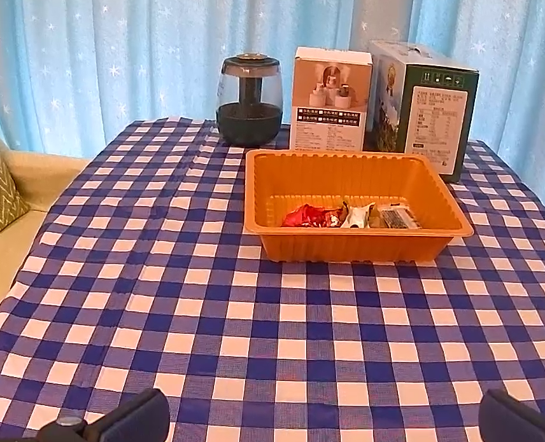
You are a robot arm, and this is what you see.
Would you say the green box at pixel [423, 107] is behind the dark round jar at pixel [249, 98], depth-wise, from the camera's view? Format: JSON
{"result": false}

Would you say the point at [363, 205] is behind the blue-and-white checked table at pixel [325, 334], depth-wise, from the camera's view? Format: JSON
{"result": true}

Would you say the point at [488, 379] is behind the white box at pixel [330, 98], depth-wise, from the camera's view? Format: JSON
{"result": false}

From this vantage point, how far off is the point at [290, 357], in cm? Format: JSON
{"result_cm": 44.9}

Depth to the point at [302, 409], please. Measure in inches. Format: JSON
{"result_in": 15.5}

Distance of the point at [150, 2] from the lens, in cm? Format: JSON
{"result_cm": 113.4}

